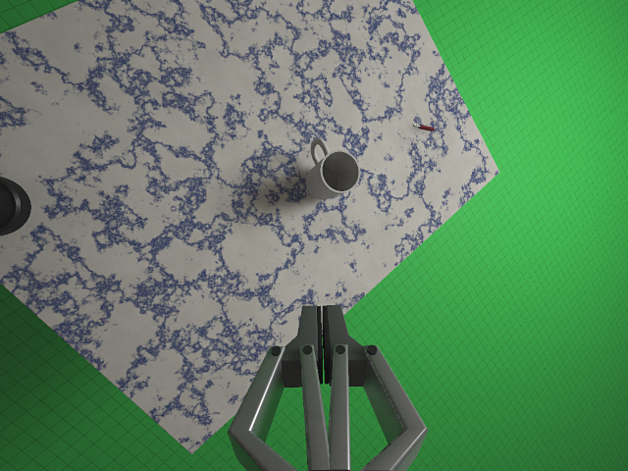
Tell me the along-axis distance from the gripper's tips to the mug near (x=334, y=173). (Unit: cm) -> 37.9 cm.
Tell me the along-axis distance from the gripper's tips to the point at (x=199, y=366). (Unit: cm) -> 16.2 cm.
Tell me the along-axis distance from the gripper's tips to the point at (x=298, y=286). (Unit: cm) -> 26.6 cm.
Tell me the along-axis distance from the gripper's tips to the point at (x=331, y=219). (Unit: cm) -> 34.1 cm.
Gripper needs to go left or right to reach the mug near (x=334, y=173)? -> Right.
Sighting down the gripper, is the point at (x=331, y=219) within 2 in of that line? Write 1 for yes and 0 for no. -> 0
